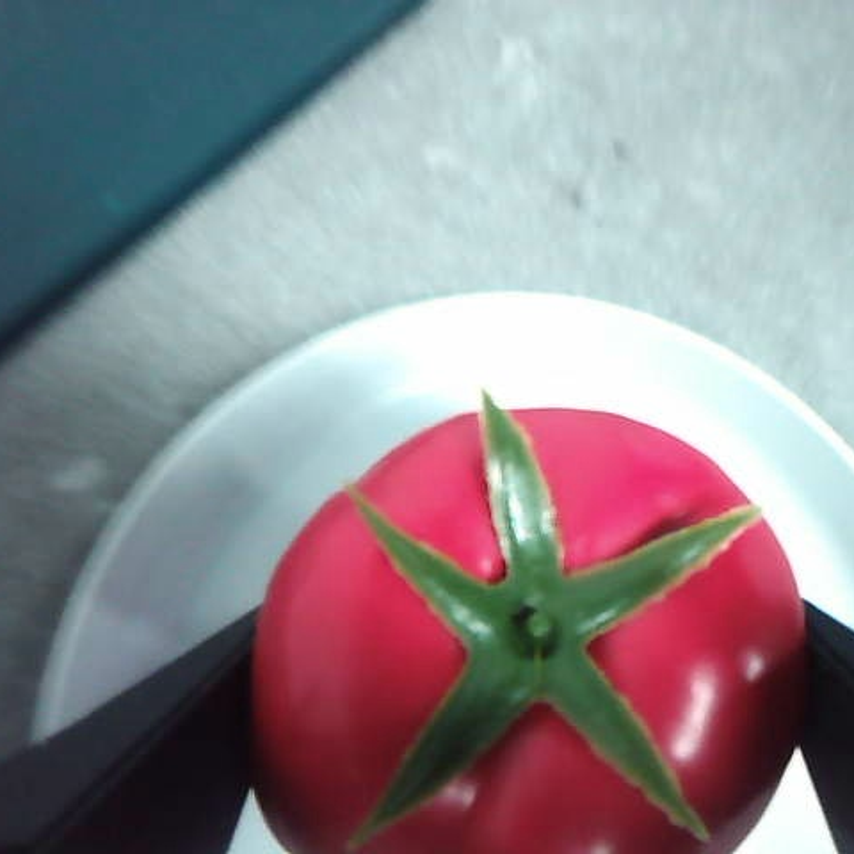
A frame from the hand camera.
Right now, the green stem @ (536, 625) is 24 mm from the gripper tips.
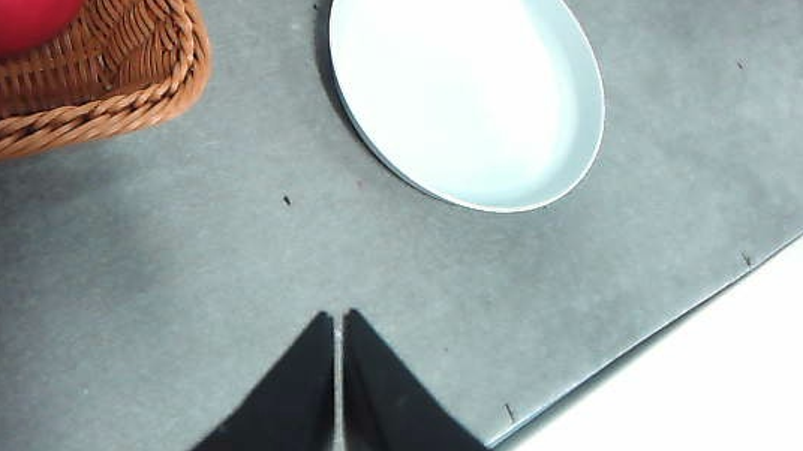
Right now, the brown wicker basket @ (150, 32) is 221 mm from the gripper tips.
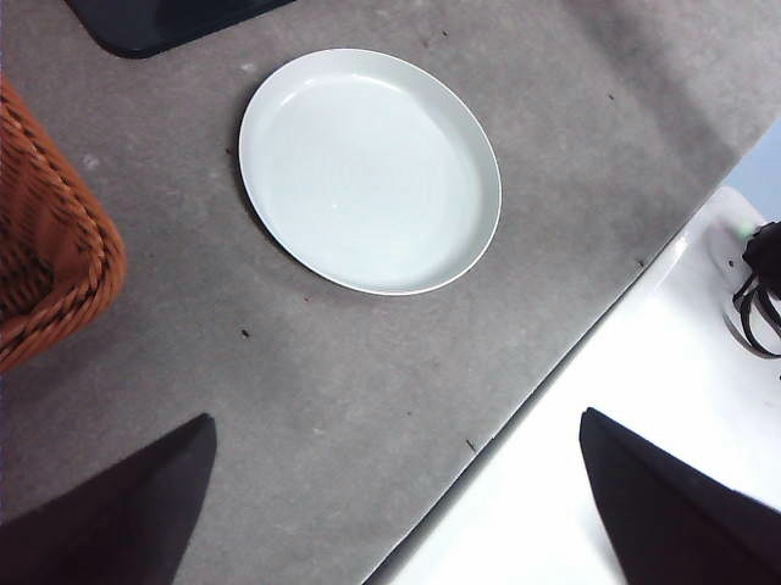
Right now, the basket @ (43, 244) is 252 mm from the gripper tips.
